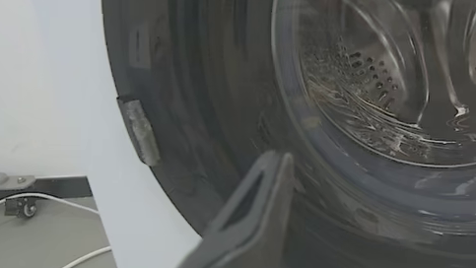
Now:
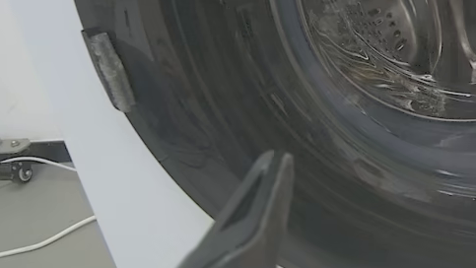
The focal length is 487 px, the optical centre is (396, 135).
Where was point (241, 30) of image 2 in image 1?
[250, 94]
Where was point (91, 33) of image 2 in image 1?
[125, 100]
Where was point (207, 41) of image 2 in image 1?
[221, 105]
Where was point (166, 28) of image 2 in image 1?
[187, 94]
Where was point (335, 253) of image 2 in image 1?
out of view
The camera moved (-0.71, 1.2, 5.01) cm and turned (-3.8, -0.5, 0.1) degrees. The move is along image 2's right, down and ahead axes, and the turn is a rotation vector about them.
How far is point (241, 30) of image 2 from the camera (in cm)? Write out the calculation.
Match in image 1: (250, 94)
Lens distortion: small
Without the rotation = (250, 94) rotated by (3.8, 0.5, -0.1) degrees = (253, 62)
Shift in y = 62 - 30 = 32 px
Pixels from centre = 62 - 135 = -73 px
Depth = (focal length * move down - pixels from centre * move ahead) / shift = (487 * 1.2 - (-73) * 5.01) / 32 = (584.4 - (-365.73)) / 32 = 950.13 / 32 = 29.7 cm
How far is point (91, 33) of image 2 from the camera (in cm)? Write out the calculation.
Match in image 1: (125, 100)
Lens distortion: small
Without the rotation = (125, 100) rotated by (3.8, 0.5, -0.1) degrees = (129, 68)
Shift in x = 129 - 91 = 38 px
Pixels from centre = 129 - 396 = -267 px
Depth = (focal length * move right - pixels from centre * move ahead) / shift = (487 * (-0.71) - (-267) * 5.01) / 38 = (-345.77 - (-1337.67)) / 38 = 991.9 / 38 = 26.1 cm
